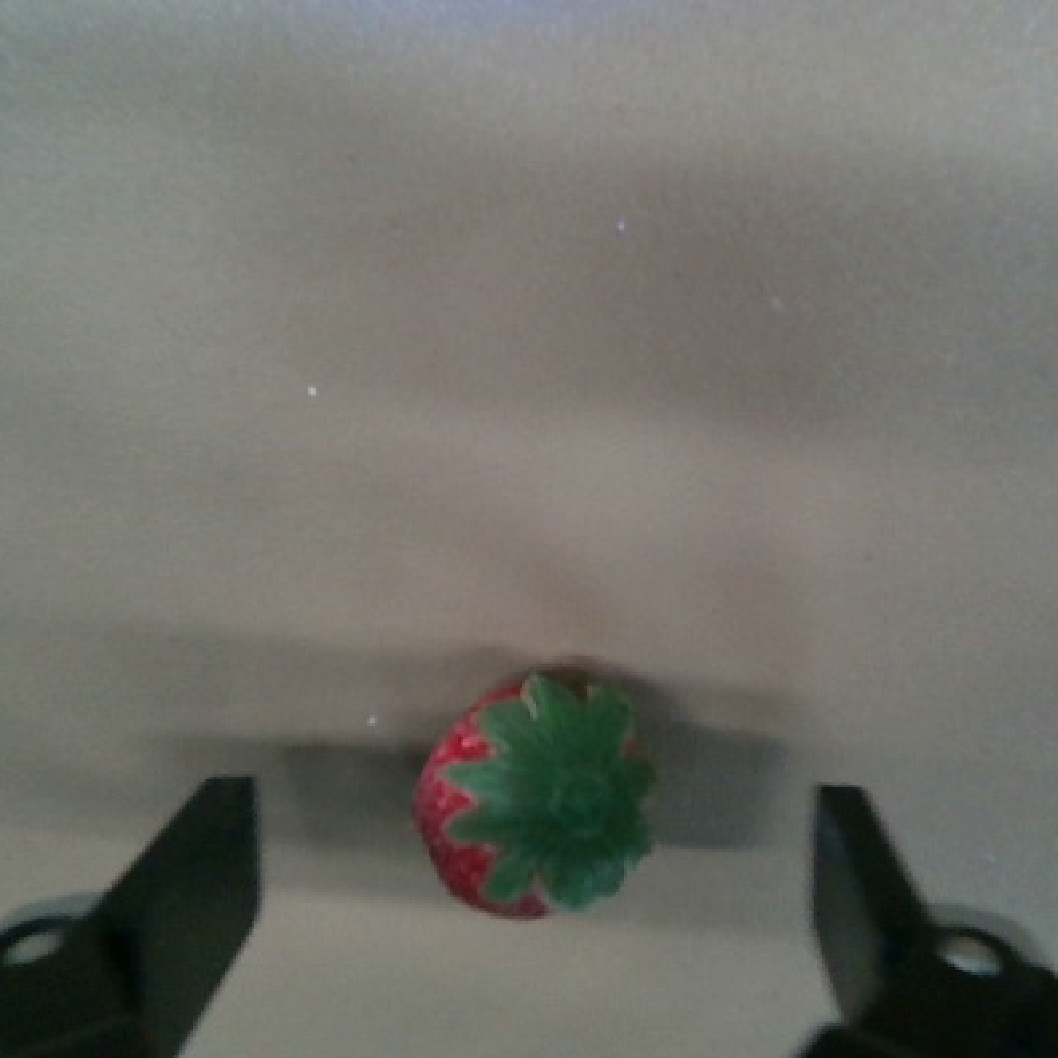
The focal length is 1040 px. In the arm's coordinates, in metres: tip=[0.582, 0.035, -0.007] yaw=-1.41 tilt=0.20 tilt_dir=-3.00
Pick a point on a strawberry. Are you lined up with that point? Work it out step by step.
Strawberry: pixel (531, 794)
Going straight down, the gripper lands at: (543, 812)
Gap right in the image ~ 0.000 m
Gap up in the image ~ 0.018 m
Image right, in the arm's axes = (cos(yaw), sin(yaw)) = (cos(-1.41), sin(-1.41)) = (0.160, -0.987)
Image up, in the arm's axes = (-sin(yaw), cos(yaw)) = (0.987, 0.160)
Move = gap right * image right + gap up * image up = 0.000 * (0.160, -0.987) + 0.018 * (0.987, 0.160) = (0.018, 0.003) m
New position = tip + move = (0.582, 0.035) + (0.018, 0.003) = (0.600, 0.038) m
Distance to move = sqrt(0.018**2 + 0.003**2) = 0.018 m
Lined up (within 0.02 m)? 0.018 < 0.02, so yes
